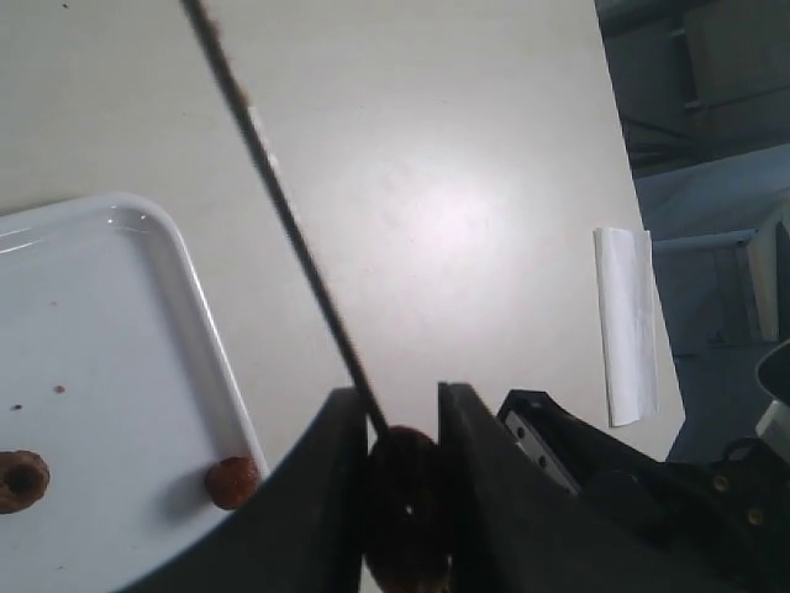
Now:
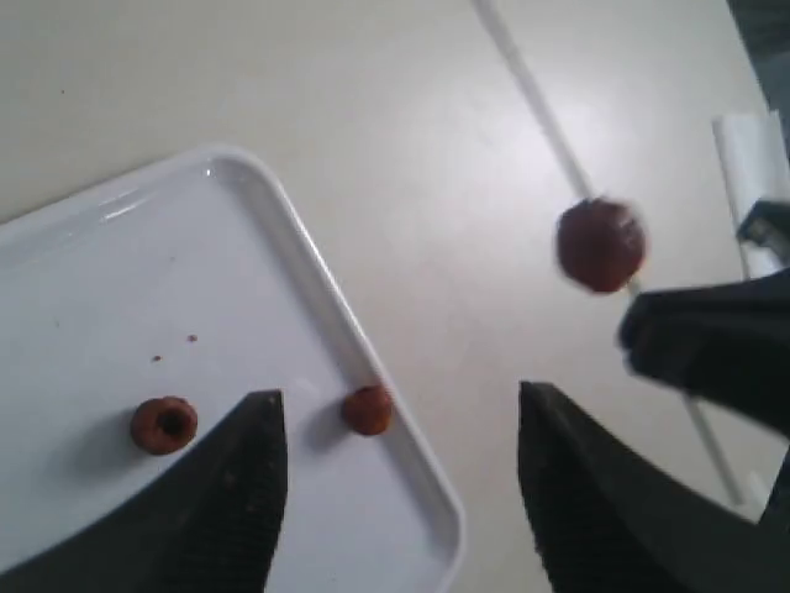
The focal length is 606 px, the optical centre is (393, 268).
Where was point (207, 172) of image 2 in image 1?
[109, 220]
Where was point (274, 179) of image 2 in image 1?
[178, 236]
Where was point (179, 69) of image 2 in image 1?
[98, 113]
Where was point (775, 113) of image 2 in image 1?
[648, 231]
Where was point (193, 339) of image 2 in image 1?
[60, 390]
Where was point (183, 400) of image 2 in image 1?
[36, 457]
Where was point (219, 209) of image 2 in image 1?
[113, 258]
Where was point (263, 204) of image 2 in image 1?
[161, 259]
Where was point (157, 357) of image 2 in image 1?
[17, 406]
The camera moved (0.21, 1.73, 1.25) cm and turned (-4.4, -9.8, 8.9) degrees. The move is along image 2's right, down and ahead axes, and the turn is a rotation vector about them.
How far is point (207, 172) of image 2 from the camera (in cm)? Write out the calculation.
In image 1: (109, 220)
Lens distortion: small
With the camera's turn undone = (109, 220) rotated by (4.4, 9.8, -8.9) degrees = (218, 212)
Shift in y = 212 - 172 = 40 px
Pixels from centre = 212 - 268 = -56 px
Depth = (focal length · move down - pixels from centre · move ahead) / shift = (606 · 1.73 - (-56) · 1.25) / 40 = (1048.38 - (-70)) / 40 = 1118.38 / 40 = 28.0 cm
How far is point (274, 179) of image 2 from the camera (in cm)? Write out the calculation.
In image 1: (178, 236)
Lens distortion: small
With the camera's turn undone = (178, 236) rotated by (4.4, 9.8, -8.9) degrees = (282, 216)
Shift in y = 216 - 179 = 37 px
Pixels from centre = 216 - 268 = -52 px
Depth = (focal length · move down - pixels from centre · move ahead) / shift = (606 · 1.73 - (-52) · 1.25) / 37 = (1048.38 - (-65)) / 37 = 1113.38 / 37 = 30.1 cm
